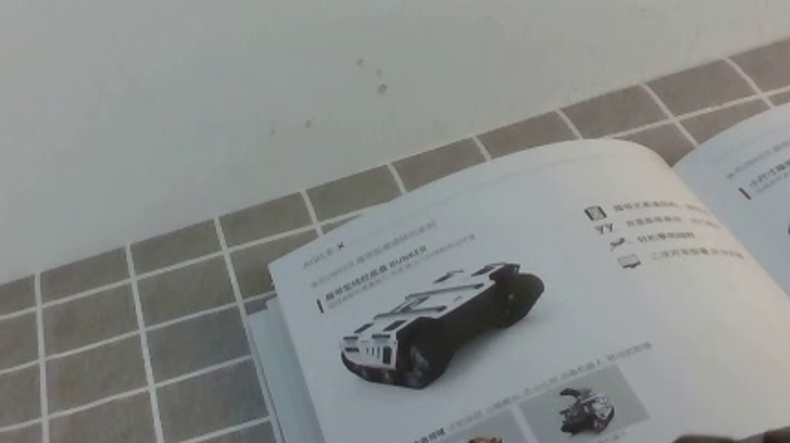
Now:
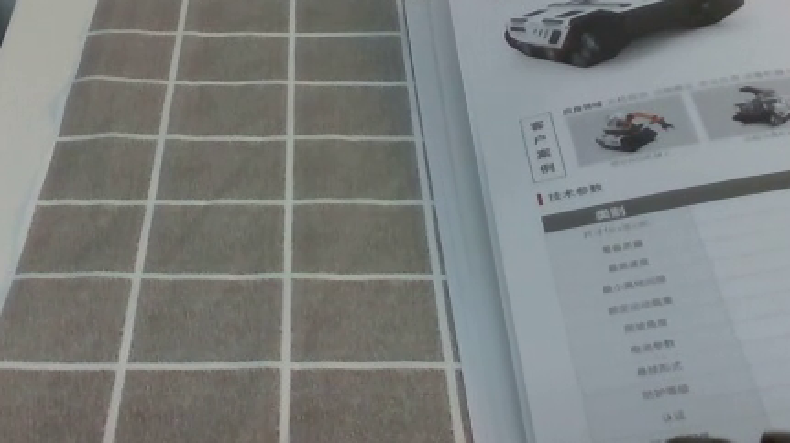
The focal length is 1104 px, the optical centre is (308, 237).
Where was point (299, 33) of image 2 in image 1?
[158, 383]
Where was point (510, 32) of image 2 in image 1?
[346, 353]
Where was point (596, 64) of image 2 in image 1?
[430, 384]
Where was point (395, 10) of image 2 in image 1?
[241, 326]
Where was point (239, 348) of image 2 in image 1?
out of view
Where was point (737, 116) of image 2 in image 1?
[565, 426]
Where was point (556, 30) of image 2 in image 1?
[386, 346]
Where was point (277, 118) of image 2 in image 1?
out of view
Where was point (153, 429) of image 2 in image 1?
out of view
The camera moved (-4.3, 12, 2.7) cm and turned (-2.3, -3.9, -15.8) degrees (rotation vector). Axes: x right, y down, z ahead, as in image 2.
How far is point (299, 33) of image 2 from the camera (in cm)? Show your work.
Match in image 1: (158, 383)
Lens distortion: small
With the camera's turn undone = (158, 383) rotated by (2.3, 3.9, 15.8) degrees = (206, 302)
Parallax in y = 302 - 33 = 269 px
Pixels from centre = 302 - 237 = 65 px
Depth = (focal length * move down - pixels from centre * move ahead) / parallax = (1104 * 12 - 65 * 2.7) / 269 = (13248 - 175.5) / 269 = 13072.5 / 269 = 48.6 cm
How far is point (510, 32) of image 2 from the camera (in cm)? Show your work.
Match in image 1: (346, 353)
Lens distortion: small
With the camera's turn undone = (346, 353) rotated by (2.3, 3.9, 15.8) degrees = (393, 325)
Parallax in y = 325 - 32 = 293 px
Pixels from centre = 325 - 237 = 88 px
Depth = (focal length * move down - pixels from centre * move ahead) / parallax = (1104 * 12 - 88 * 2.7) / 293 = (13248 - 237.6) / 293 = 13010.4 / 293 = 44.4 cm
